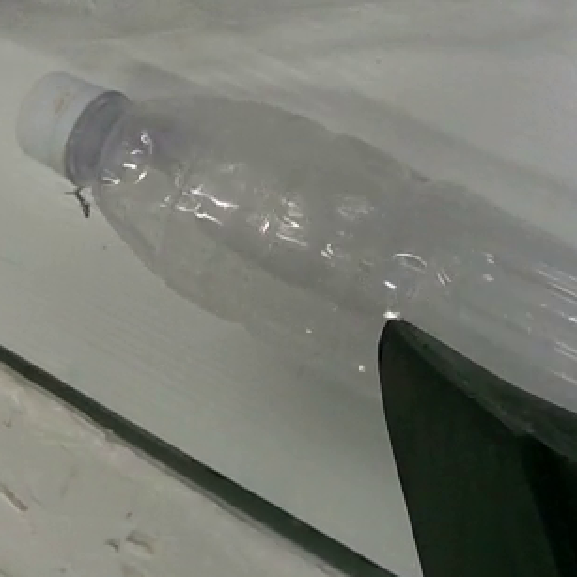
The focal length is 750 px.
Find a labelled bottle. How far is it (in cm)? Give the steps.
Position in the image: (279, 222)
Edge pixels: (346, 374), (433, 180)
Apparent size = sqrt((433 - 346)^2 + (374 - 180)^2) = 213 px
Actual size: about 7.2 cm
Distance from the camera = focal length * actual size / apparent size = 750 * 7.2 / 213 = 25.4 cm
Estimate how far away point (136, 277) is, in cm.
27.9
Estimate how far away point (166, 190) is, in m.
0.241
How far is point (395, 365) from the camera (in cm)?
13.8
